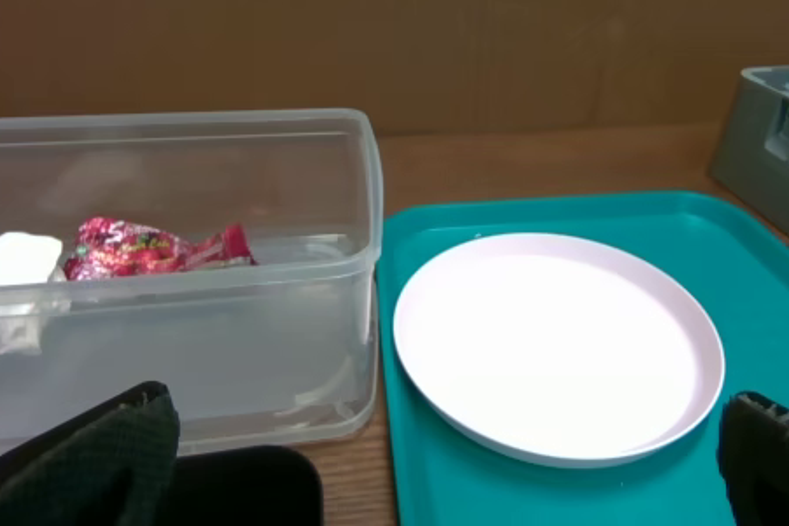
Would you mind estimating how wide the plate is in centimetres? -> 18.0 centimeters
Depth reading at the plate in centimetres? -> 33.4 centimeters
